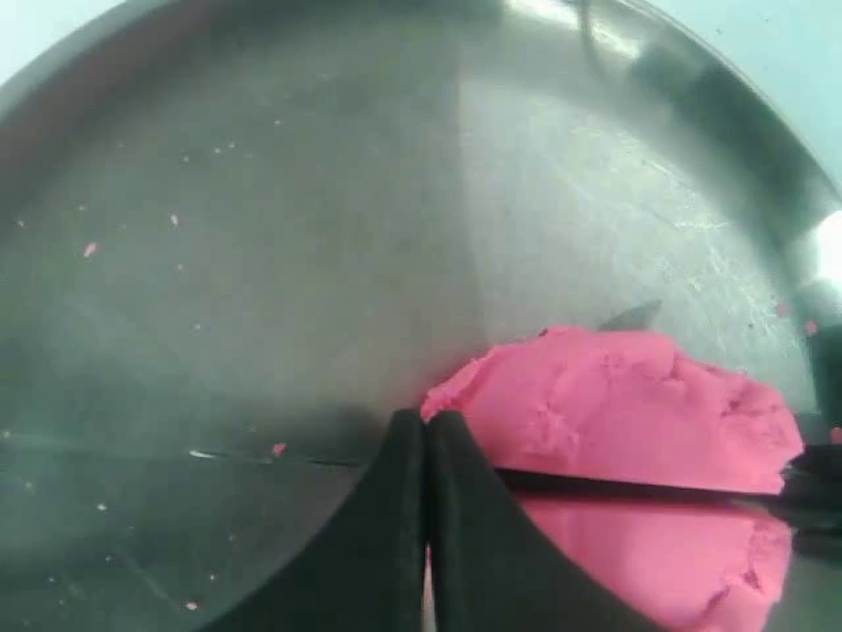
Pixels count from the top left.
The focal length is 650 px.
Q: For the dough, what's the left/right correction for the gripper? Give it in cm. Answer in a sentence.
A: Laterally, the dough lies away from the gripper tips by 3.9cm right.
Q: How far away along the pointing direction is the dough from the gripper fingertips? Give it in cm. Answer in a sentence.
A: Along where the gripper points, the separation between its tips and the dough is 2.0cm.
